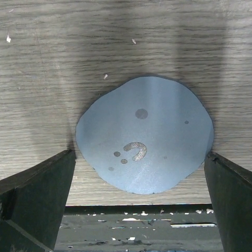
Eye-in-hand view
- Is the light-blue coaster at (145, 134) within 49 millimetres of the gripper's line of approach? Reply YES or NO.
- YES
